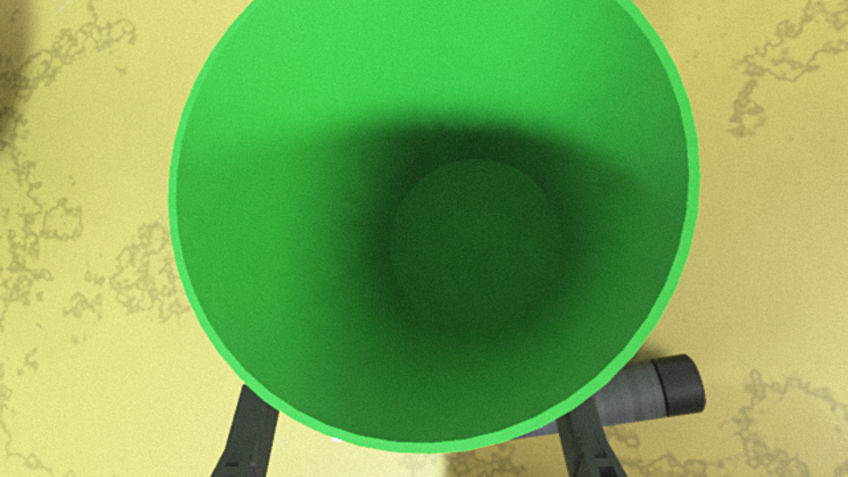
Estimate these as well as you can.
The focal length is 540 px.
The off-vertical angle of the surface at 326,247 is 8°.
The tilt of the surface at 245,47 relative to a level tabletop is 89°.
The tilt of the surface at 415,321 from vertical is 11°.
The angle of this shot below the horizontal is 77°.
